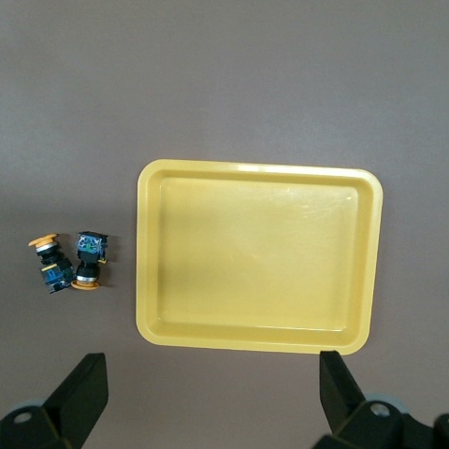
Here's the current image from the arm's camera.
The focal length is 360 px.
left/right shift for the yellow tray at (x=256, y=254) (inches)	right by 1.7
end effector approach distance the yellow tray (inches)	14.3
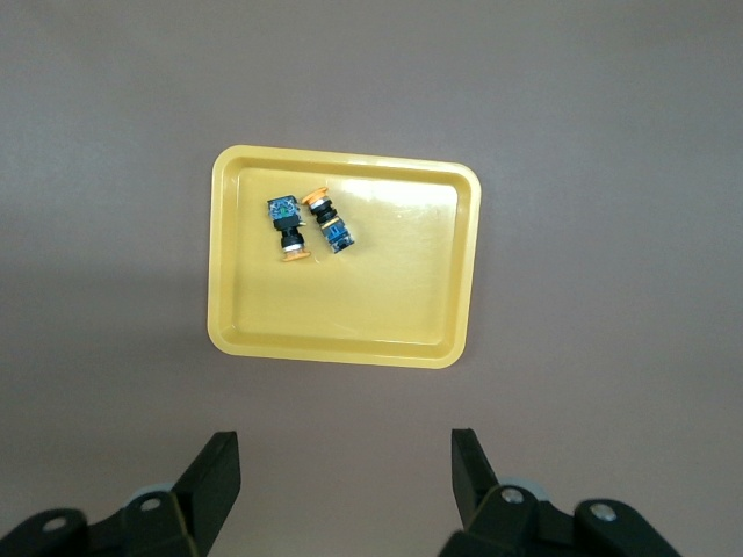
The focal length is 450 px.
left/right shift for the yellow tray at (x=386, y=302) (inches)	right by 1.2
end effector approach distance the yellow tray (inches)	17.2
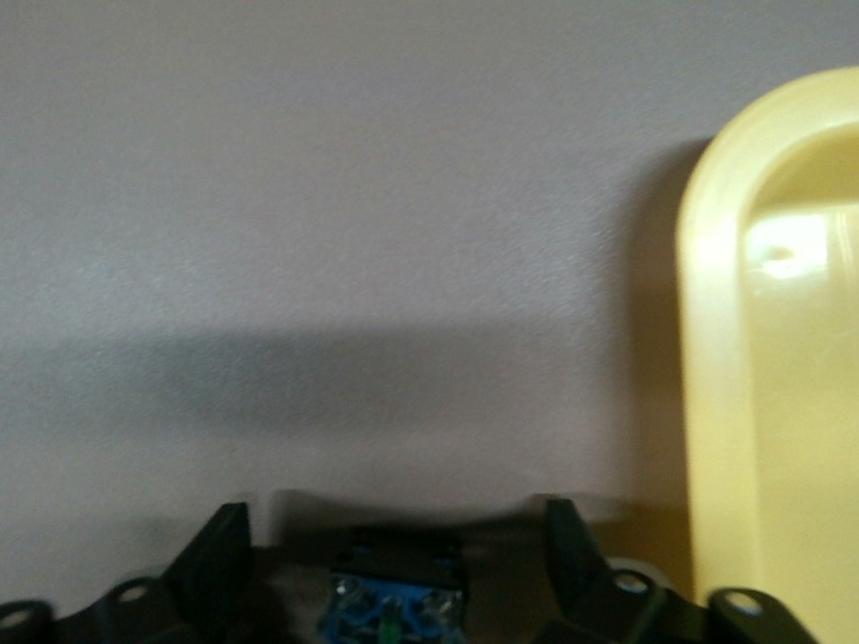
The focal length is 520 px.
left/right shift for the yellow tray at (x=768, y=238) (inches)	right by 4.0
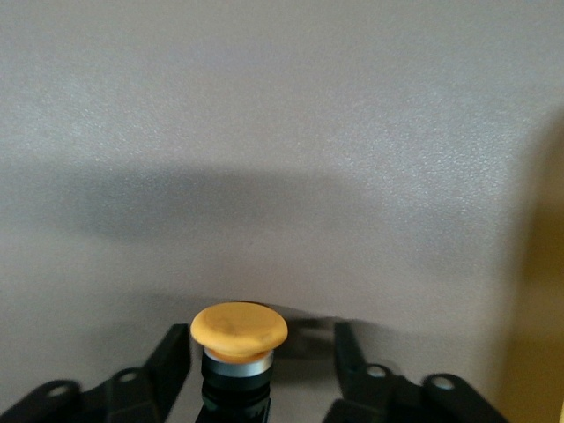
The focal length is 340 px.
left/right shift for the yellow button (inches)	left by 0.2
